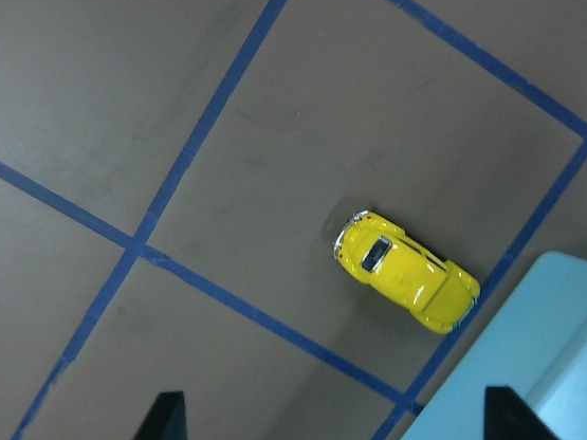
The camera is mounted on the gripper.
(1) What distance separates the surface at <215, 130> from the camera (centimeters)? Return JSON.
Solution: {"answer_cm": 33.8}
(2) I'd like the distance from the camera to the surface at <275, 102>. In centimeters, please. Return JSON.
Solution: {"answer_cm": 33.6}
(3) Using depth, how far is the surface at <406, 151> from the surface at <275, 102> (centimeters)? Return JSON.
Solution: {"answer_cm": 9.9}
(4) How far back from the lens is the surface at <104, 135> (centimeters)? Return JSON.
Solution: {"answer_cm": 33.7}
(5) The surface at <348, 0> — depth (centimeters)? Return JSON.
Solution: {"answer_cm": 32.4}
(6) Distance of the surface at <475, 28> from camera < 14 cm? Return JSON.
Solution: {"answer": false}
